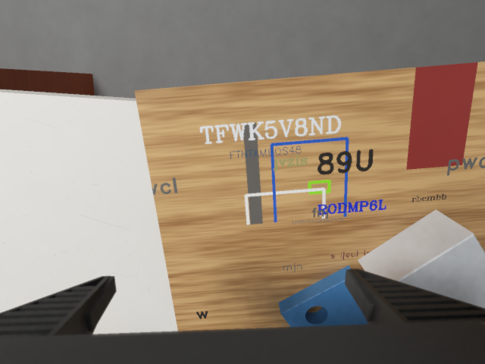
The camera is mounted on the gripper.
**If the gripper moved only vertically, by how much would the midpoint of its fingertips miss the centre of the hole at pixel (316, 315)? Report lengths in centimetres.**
10.3

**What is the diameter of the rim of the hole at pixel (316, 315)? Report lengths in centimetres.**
1.6

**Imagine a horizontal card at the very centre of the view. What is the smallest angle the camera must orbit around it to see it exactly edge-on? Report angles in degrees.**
72

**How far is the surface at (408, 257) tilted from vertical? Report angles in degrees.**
0

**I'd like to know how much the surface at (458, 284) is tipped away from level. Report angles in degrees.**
0

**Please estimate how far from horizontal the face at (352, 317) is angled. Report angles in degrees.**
0

